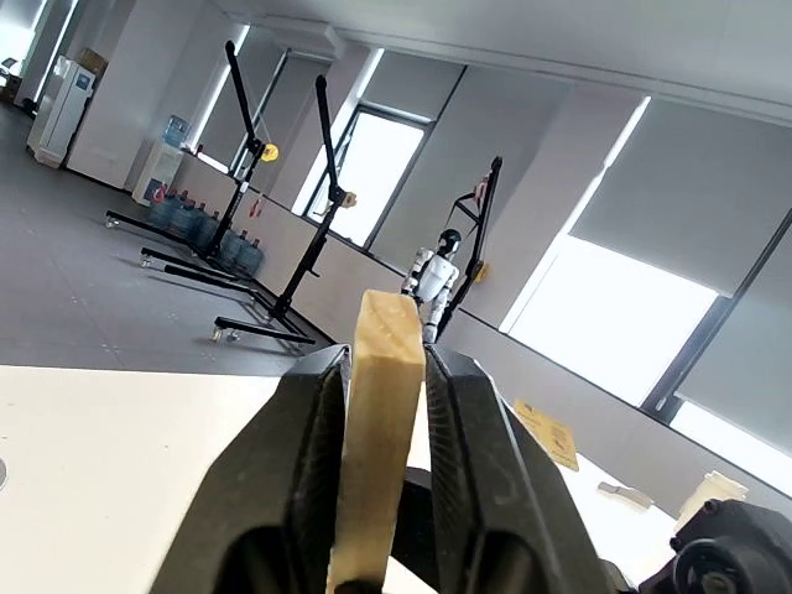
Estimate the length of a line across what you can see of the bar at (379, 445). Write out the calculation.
True size: about 1.3 cm
Edges: (343, 440), (408, 449)
Size in the image = sqrt((408 - 343)^2 + (449 - 440)^2) = 66 px
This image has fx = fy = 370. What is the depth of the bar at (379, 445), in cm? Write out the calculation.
Depth = focal length * true size / size in the image = 370 * 1.3 / 66 = 7.3 cm
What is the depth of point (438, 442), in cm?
7.6
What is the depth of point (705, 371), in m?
2.17
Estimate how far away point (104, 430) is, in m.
0.34
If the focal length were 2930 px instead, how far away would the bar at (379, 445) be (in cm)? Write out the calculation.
Depth = focal length * true size / size in the image = 2930 * 1.3 / 66 = 57.7 cm
